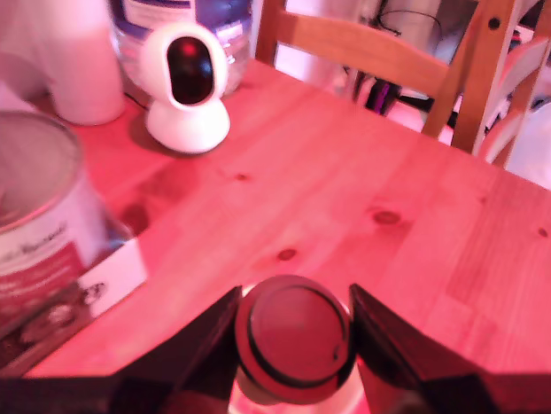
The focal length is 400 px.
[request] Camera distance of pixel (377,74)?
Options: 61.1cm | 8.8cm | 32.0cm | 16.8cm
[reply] 61.1cm
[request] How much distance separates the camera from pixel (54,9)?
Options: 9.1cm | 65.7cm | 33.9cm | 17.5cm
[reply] 33.9cm
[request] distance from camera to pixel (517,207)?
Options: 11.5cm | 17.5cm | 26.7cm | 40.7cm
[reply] 40.7cm
